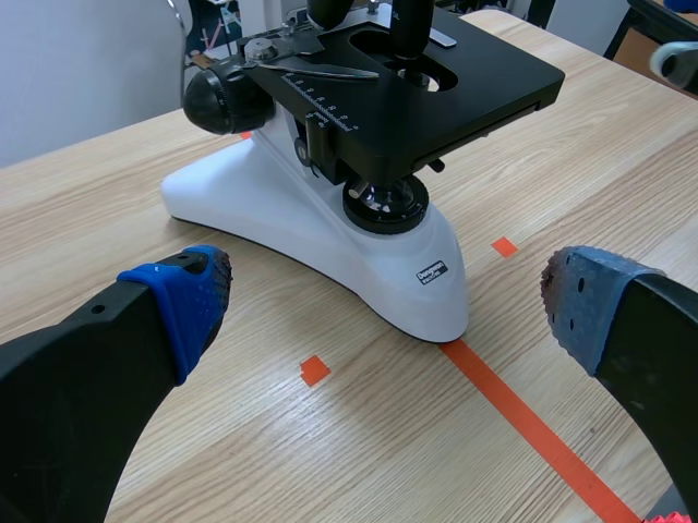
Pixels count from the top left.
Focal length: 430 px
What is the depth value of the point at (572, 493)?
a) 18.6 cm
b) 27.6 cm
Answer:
b) 27.6 cm
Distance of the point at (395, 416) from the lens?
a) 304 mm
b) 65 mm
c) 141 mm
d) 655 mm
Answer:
a) 304 mm
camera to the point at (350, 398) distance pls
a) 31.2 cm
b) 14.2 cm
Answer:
a) 31.2 cm
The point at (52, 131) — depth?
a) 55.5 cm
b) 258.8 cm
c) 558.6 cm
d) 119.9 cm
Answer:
d) 119.9 cm
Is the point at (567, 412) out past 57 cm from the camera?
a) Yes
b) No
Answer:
b) No
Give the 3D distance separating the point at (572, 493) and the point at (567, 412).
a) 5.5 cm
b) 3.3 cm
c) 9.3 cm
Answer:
a) 5.5 cm
